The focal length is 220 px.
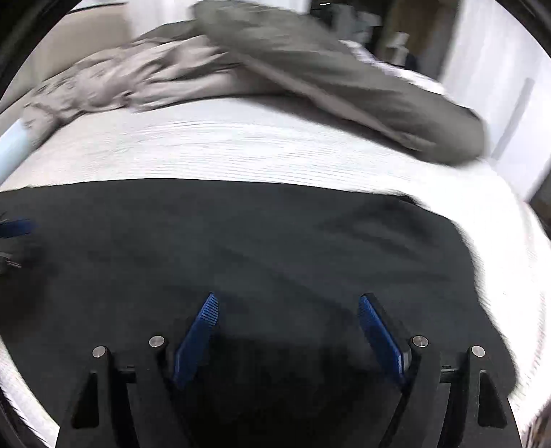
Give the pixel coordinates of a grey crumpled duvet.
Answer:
(278, 63)

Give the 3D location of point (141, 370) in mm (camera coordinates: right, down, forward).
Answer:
(-49, 51, 55)

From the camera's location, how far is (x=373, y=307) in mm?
98

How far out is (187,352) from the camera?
72 mm

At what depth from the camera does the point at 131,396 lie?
43 mm

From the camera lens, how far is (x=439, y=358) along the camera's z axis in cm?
5.6

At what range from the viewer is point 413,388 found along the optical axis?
4.5 centimetres

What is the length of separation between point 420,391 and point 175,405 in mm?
76

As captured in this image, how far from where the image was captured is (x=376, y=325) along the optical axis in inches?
3.43

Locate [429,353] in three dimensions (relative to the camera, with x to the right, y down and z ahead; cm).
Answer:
(6.1, 5.0, 6.0)

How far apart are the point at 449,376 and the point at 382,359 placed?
32 millimetres

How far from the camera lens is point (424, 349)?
0.063 meters

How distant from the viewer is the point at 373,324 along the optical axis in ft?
0.297
